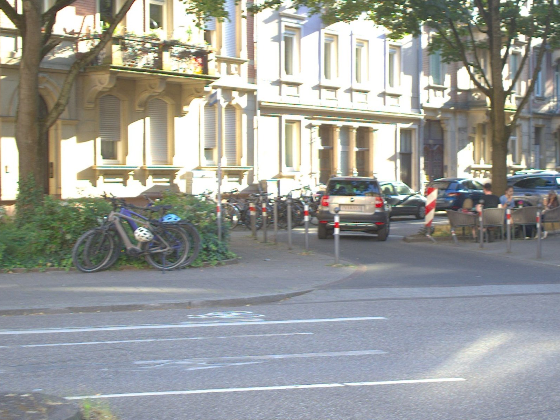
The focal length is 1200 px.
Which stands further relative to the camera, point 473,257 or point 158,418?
point 473,257

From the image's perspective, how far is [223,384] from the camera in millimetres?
8813

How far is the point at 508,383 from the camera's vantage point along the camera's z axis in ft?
29.1

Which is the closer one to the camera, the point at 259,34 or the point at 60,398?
the point at 60,398

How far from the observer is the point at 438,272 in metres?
20.1

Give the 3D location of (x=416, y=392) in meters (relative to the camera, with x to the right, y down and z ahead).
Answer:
(0.96, 1.27, 8.41)

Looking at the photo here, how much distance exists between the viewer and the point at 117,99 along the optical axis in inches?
1406

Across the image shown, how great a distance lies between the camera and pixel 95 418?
288 inches

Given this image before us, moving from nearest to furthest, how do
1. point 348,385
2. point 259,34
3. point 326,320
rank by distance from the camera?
point 348,385, point 326,320, point 259,34

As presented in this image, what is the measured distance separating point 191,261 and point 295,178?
2363 centimetres

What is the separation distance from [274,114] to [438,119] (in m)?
13.0

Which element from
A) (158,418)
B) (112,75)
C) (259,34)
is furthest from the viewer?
(259,34)

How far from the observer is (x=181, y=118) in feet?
125

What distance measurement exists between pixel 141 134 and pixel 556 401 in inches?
1138

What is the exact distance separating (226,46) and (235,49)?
416mm

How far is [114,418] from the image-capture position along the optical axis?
24.2 ft

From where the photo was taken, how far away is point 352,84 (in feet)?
151

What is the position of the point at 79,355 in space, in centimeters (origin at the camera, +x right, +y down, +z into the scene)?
(-179, 129, 1069)

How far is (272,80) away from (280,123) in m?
1.54

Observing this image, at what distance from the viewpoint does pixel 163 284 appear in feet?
57.5

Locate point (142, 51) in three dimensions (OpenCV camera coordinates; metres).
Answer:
(-4.00, -4.57, 34.88)

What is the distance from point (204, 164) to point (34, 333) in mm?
26317
